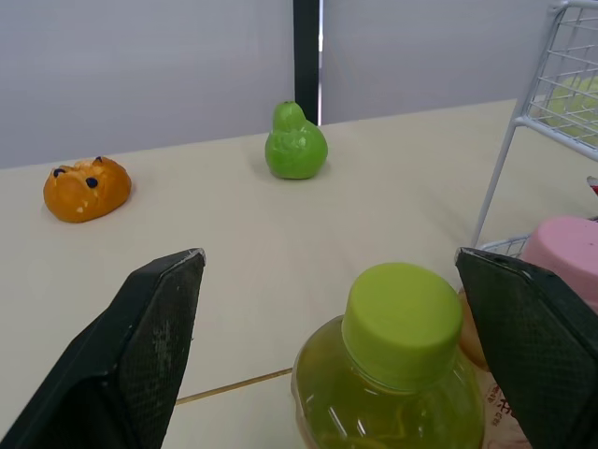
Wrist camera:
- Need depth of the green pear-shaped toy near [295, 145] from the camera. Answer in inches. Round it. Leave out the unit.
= 16
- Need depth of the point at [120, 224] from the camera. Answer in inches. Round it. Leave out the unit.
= 15
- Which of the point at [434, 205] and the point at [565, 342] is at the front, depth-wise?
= point at [565, 342]
